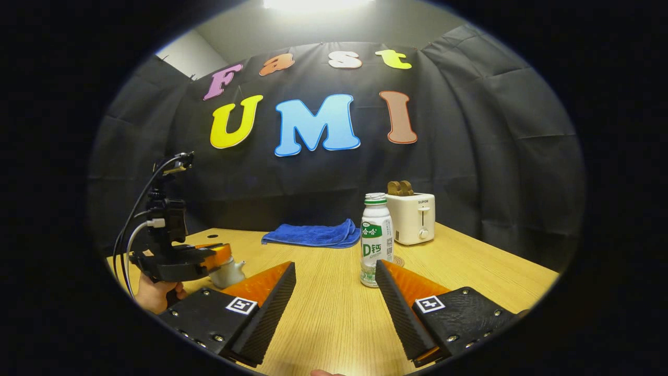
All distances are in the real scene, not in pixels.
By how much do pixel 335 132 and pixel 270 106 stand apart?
0.352 m

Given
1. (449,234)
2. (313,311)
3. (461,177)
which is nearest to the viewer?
(313,311)

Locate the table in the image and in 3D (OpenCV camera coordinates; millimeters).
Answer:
(323, 318), at (-18, 229, 192)

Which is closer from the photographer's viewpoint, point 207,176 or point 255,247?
point 255,247

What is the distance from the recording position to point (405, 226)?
443 millimetres

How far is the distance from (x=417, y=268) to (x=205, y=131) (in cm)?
111.8

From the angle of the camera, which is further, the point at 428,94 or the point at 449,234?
the point at 428,94

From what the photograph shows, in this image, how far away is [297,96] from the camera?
63.9 cm

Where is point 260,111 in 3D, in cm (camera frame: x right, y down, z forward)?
(-35.0, -42.6, 64.1)

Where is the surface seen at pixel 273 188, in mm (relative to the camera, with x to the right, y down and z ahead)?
(-258, -17, 663)

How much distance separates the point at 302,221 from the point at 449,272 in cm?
57.7

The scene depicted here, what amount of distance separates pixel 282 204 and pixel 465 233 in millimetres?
845

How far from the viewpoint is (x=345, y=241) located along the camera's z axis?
0.542 m

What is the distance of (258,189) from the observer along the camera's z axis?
66.6cm

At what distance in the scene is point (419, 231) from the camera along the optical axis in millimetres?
434

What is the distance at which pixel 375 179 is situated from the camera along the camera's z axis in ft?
2.161

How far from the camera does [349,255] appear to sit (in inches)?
17.56

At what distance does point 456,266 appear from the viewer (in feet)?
0.928
